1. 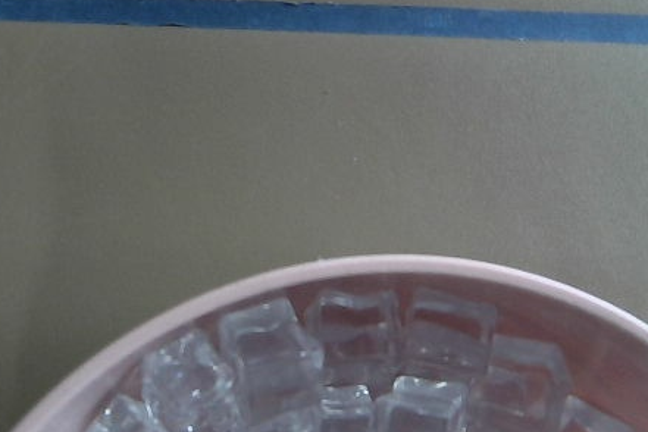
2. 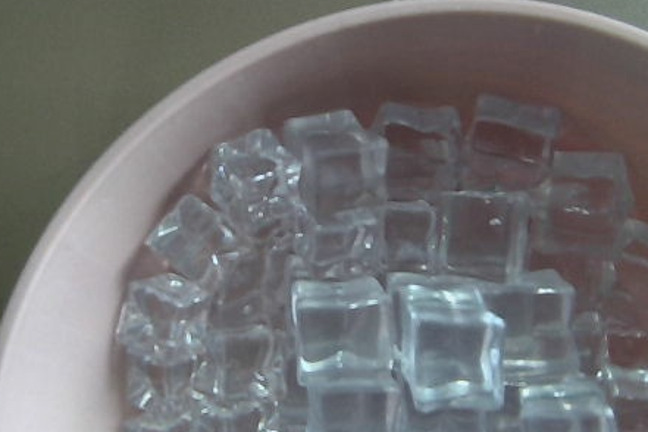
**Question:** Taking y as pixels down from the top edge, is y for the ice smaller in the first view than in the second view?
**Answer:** no

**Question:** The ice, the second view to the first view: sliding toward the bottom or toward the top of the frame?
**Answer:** toward the bottom

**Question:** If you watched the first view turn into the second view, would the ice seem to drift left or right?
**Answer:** right

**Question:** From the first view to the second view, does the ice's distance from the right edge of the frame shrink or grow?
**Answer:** shrink

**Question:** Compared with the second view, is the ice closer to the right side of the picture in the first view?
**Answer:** no

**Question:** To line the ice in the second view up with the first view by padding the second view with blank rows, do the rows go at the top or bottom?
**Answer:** top

